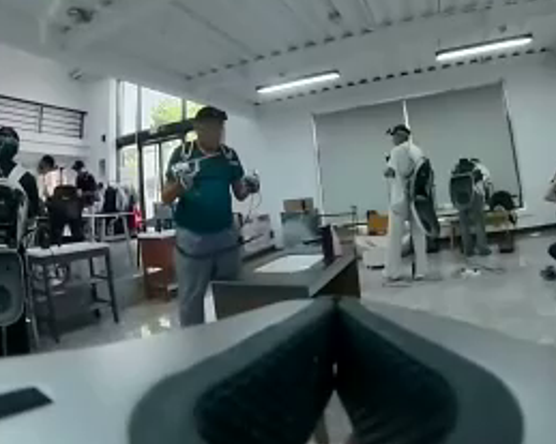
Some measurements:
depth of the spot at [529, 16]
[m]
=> 2.375 m
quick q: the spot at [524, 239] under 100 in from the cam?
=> no
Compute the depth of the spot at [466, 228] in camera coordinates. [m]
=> 3.868 m
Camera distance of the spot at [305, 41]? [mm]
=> 3467 mm
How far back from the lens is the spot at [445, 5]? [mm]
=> 2579 mm
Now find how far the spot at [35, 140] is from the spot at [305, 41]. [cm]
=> 497.0 cm
